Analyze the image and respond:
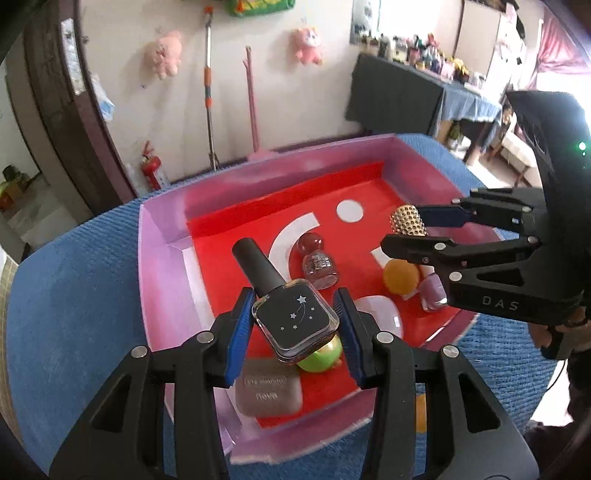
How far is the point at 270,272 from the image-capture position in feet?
0.40

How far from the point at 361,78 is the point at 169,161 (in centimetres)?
129.9

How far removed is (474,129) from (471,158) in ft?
1.02

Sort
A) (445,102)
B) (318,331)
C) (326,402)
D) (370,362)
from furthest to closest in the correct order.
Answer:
(445,102) > (326,402) > (318,331) > (370,362)

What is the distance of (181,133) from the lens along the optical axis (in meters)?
1.02

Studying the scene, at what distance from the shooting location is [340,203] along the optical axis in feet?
0.88

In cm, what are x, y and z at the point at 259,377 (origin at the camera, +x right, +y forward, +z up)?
(-2.5, 14.3, -10.3)

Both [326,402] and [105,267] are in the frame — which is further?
[105,267]

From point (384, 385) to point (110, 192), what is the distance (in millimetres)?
794

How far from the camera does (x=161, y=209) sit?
0.20 meters

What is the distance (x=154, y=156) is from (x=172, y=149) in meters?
0.11

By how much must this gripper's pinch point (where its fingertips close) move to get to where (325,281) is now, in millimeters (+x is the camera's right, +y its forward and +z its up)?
(27, 61, -4)

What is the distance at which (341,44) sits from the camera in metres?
0.97

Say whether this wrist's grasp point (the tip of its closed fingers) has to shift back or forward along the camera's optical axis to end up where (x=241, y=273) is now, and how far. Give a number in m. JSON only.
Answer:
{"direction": "forward", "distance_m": 0.084}

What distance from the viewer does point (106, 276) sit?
200mm

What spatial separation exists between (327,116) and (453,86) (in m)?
0.87

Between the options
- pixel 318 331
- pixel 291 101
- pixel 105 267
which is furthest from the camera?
pixel 291 101

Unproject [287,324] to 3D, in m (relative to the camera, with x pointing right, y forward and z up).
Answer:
(-0.003, 0.097, -0.039)

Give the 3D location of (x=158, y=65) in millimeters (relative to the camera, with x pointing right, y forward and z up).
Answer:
(-599, 651, 758)

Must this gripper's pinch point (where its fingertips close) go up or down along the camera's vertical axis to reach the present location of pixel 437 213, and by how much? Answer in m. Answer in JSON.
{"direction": "up", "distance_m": 0.054}

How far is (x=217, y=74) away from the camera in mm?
907

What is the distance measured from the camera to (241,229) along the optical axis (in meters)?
0.24

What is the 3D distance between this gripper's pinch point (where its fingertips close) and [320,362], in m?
0.06

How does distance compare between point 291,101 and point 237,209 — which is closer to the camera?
point 237,209

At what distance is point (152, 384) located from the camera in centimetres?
5.3

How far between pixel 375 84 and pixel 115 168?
1.41m

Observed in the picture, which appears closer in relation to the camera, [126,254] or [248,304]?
[248,304]
